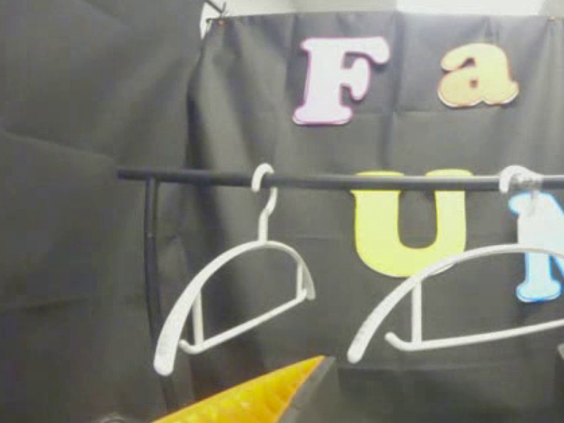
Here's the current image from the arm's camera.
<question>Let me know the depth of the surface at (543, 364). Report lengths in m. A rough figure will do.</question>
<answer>It's about 0.89 meters away.</answer>
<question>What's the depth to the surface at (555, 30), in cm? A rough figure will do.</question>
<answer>I'd say 112 centimeters.</answer>
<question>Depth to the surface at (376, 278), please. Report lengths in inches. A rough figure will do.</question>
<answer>Maybe 44 inches.</answer>
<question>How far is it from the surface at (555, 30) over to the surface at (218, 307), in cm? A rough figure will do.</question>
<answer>About 150 centimeters, straight-line.</answer>
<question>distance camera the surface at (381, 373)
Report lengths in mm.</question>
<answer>Maybe 1013 millimeters.</answer>
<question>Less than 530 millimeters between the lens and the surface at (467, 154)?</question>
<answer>No.</answer>
